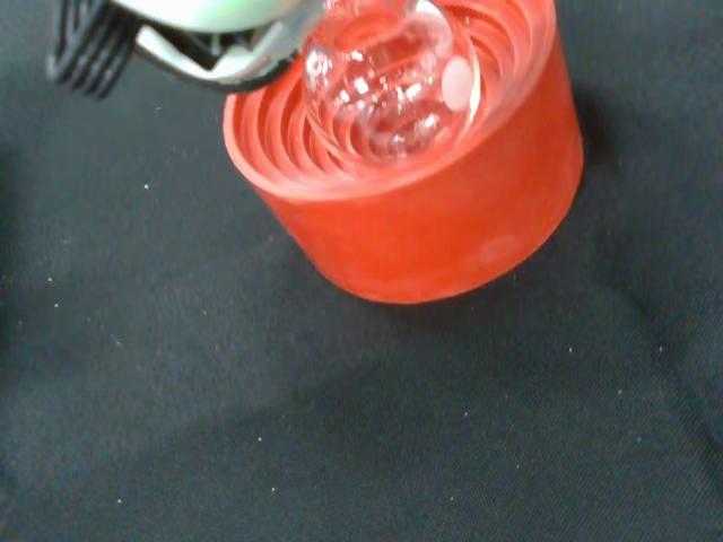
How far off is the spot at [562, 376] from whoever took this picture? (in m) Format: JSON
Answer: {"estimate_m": 0.172}
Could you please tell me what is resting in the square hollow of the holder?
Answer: The hollow is round, not square.
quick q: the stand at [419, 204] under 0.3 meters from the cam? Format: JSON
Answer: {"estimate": true}
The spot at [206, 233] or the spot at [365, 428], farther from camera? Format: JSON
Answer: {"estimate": "spot at [206, 233]"}
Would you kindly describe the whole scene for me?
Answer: A round, ridged holder sits on a dark surface, with a clear, shiny, rounded glass-like object resting in it. Part of a pale and black device, likely the gripper, reaches in from the top left. The rest of the view is mostly empty apart from small light specks.
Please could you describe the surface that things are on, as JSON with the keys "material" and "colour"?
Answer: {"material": "fabric", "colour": "black"}
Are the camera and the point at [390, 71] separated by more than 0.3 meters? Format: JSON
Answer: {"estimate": false}
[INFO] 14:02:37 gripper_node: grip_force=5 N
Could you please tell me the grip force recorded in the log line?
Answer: 5 N
